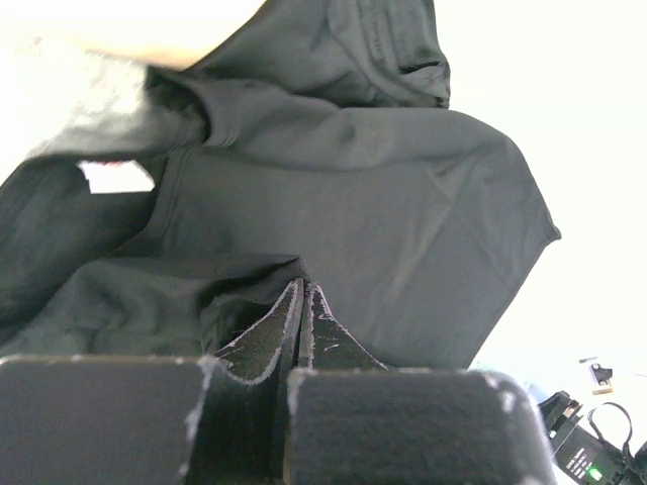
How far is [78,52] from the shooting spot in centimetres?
18.4

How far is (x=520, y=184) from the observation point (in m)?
0.466

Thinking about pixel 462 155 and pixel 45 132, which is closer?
pixel 45 132

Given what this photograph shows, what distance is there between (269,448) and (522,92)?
0.441 metres

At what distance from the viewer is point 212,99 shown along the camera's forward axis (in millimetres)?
184

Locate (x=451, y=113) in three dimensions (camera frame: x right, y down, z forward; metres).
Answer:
(0.107, -0.109, 0.327)

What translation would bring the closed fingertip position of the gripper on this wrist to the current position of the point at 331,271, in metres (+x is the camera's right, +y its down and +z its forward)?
(0.014, 0.005, 0.190)

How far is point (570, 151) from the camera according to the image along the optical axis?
20.06 inches

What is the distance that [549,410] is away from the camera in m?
0.467

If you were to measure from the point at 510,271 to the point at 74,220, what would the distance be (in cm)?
51.8

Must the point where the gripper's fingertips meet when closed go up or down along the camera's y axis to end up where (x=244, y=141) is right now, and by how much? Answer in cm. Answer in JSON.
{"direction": "up", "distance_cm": 7.2}

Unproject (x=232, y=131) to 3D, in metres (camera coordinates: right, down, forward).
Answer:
(-0.045, -0.056, 0.196)

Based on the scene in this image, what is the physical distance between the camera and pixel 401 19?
11.08 inches

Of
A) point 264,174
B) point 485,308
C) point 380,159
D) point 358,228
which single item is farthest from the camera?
point 485,308

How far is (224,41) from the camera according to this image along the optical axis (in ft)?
0.637

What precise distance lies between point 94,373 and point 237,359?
47 mm

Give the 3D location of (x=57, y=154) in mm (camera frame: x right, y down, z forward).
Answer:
(-131, -45, 193)

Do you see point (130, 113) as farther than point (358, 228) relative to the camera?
No

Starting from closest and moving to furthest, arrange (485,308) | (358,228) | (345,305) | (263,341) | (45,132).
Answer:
(263,341), (45,132), (358,228), (345,305), (485,308)

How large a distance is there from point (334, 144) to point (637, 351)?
0.805 meters

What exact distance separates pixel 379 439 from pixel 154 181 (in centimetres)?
22.3

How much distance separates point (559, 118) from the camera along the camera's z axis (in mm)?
462

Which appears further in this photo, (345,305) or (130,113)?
(345,305)

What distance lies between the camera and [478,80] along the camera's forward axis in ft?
1.161

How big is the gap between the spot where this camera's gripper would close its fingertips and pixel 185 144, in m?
0.102

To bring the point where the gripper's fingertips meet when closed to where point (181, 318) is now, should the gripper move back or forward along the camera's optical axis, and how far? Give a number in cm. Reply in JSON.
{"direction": "forward", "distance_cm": 8.2}

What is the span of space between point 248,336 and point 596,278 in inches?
35.69
